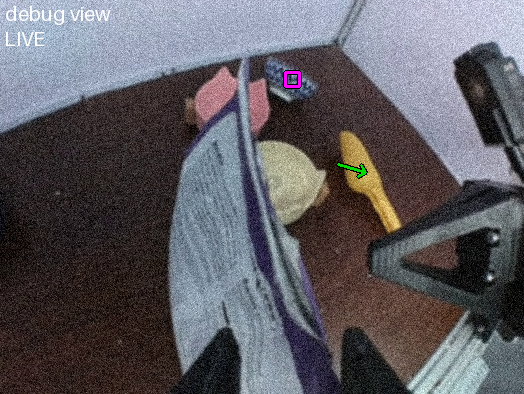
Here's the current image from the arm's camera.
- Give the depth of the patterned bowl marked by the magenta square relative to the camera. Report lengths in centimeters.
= 54
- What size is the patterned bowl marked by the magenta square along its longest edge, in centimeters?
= 10
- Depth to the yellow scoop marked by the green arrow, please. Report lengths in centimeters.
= 51
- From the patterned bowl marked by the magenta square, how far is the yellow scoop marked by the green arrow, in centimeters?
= 21
